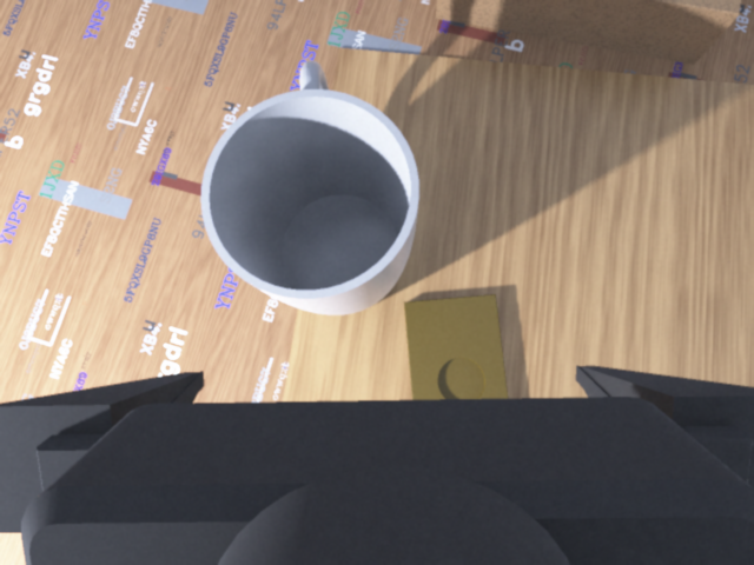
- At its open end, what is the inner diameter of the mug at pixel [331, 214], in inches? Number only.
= 3.6
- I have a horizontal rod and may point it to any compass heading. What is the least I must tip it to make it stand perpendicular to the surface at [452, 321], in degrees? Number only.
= 90
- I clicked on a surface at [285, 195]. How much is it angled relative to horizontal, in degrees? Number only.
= 84
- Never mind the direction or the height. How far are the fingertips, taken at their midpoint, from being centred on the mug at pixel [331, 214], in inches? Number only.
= 3.5
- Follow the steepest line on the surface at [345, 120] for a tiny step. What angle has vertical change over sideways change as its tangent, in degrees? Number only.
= 89
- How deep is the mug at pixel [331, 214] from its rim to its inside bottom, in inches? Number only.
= 4.5
